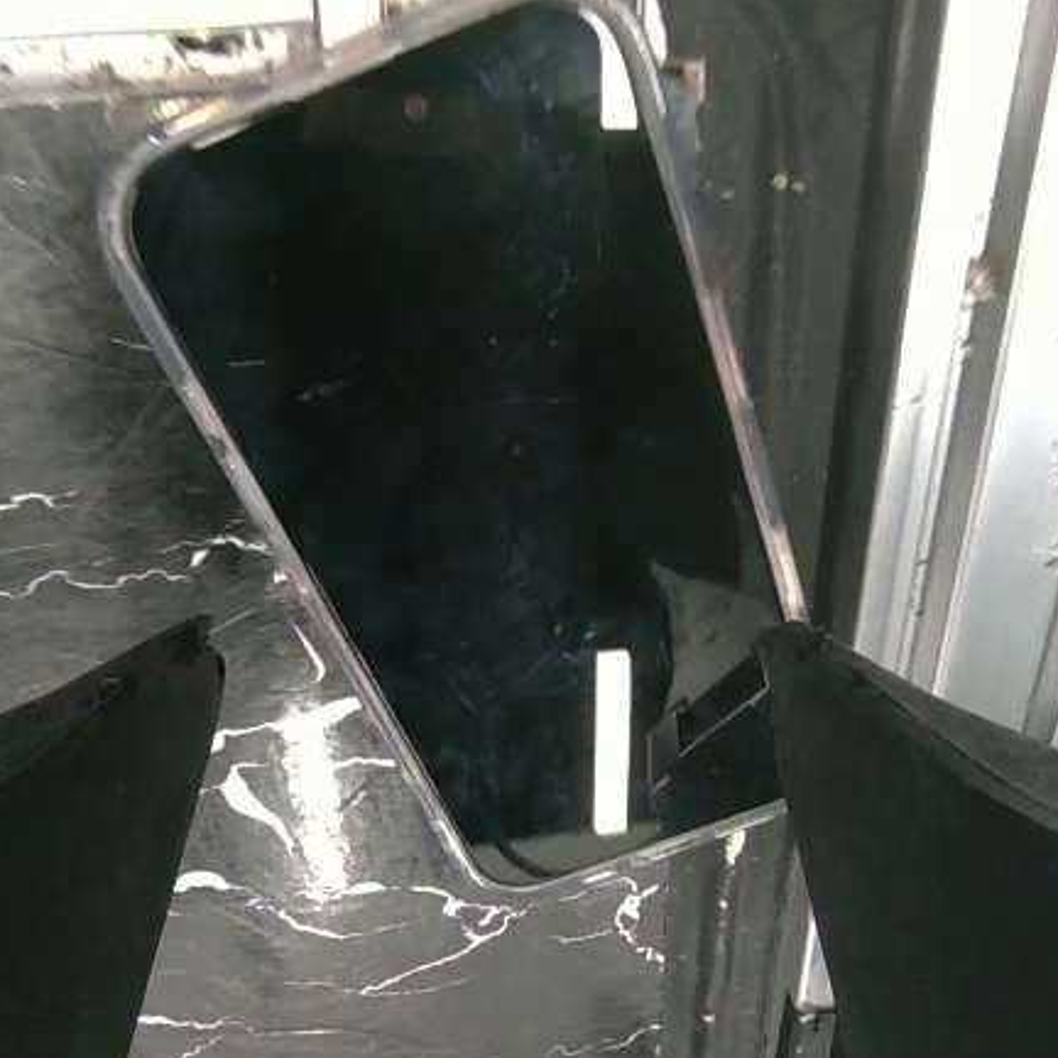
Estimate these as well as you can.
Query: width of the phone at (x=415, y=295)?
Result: 2.9 inches
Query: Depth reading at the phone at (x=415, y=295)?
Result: 5.2 inches
